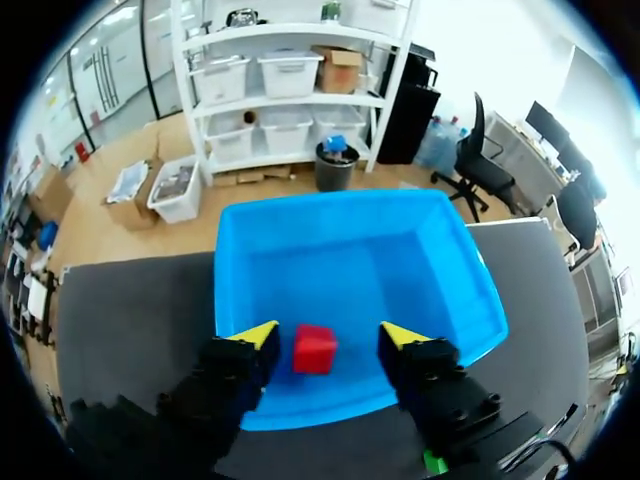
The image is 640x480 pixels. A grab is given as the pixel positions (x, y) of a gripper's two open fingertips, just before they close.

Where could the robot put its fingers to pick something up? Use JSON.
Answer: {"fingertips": [[282, 348], [345, 351]]}

